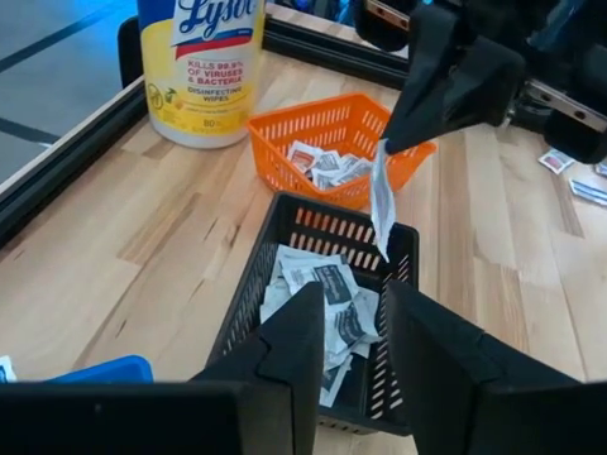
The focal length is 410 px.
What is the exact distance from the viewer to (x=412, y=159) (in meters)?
0.39

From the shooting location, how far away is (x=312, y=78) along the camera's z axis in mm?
575

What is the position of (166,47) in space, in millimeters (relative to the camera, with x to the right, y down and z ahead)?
(-116, -153, 352)

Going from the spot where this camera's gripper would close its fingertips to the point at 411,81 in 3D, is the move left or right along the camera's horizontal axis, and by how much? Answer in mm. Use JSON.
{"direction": "right", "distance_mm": 46}

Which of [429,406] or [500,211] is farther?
[500,211]

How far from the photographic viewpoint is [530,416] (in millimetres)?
45

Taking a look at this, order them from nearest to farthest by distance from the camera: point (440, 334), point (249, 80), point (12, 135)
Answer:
point (440, 334) < point (249, 80) < point (12, 135)

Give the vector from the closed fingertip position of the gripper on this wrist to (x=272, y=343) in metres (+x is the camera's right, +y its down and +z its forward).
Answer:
(-0.020, 0.000, -0.039)

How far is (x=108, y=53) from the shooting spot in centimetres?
223.4

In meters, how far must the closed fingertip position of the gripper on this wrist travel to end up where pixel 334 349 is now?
0.18

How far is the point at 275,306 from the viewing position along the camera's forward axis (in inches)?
11.54

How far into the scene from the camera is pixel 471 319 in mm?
333

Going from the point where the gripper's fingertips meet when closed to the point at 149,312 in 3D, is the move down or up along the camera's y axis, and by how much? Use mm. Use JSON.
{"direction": "down", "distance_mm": 40}

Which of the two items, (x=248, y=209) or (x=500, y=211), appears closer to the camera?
(x=248, y=209)

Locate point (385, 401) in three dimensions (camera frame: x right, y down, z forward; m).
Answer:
(0.048, 0.102, 0.237)

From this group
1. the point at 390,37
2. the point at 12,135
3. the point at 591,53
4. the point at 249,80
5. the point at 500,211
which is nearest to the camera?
the point at 591,53

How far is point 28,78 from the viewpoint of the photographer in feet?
6.41

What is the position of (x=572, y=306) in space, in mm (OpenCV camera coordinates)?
(246, 73, 362)

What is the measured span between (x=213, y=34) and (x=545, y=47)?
0.820ft

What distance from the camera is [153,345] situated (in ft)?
0.90

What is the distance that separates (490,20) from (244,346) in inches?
8.99

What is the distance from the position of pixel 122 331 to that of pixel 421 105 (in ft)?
0.78

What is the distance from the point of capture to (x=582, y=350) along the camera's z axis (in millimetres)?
329

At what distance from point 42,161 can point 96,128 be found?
0.06m

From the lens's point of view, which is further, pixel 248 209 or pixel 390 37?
pixel 248 209

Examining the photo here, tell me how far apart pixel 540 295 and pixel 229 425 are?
0.40 m

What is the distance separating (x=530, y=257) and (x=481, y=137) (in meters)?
0.22
